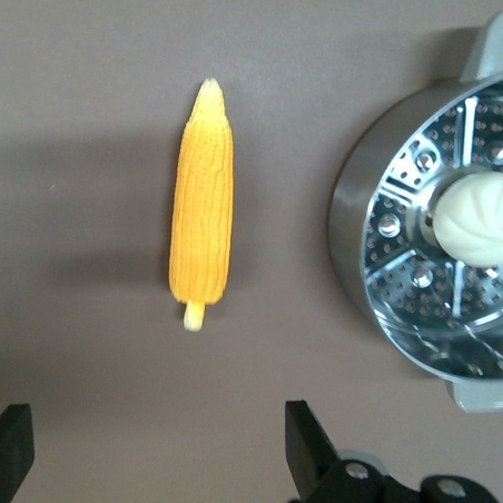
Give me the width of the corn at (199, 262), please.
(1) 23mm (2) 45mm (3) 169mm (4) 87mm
2
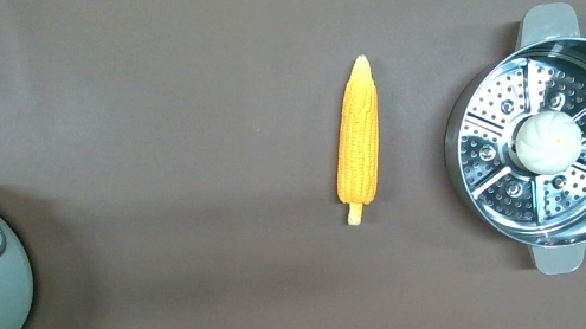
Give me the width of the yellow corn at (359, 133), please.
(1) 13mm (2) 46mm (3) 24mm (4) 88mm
2
